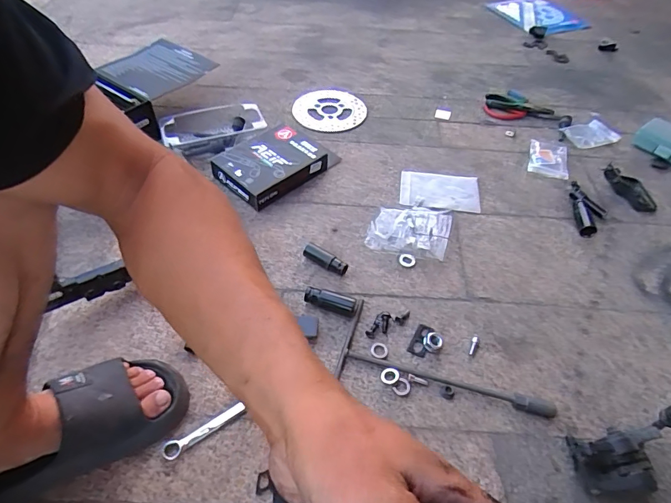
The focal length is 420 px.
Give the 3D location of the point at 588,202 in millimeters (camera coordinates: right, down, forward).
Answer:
(479, -94, 792)

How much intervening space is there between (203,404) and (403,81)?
2.937ft

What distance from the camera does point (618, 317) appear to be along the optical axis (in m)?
0.65

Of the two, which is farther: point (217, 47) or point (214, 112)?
point (217, 47)

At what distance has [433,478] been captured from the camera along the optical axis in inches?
7.46

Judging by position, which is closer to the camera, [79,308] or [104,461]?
[104,461]

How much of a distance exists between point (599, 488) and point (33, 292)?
607 mm

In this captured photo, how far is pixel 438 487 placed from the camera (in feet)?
0.62

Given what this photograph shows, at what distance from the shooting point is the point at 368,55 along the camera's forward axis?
45.16 inches

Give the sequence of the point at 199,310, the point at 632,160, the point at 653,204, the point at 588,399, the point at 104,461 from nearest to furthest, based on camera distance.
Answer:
the point at 199,310 < the point at 104,461 < the point at 588,399 < the point at 653,204 < the point at 632,160

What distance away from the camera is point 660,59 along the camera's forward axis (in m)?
1.19

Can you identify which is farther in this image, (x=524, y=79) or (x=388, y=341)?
(x=524, y=79)

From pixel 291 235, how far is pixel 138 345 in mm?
293

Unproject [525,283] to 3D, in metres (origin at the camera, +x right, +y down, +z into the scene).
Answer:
(0.310, 0.052, 0.680)

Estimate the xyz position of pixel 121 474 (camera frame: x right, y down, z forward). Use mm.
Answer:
(-249, 260, 484)

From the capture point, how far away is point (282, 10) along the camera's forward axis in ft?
4.20

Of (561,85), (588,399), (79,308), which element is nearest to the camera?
(588,399)

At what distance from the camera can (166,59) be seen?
35.53 inches

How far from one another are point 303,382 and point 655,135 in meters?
1.04

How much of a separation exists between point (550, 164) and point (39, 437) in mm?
947

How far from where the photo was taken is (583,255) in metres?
0.73

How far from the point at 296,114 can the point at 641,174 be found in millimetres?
739

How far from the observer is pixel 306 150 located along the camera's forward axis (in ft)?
2.67
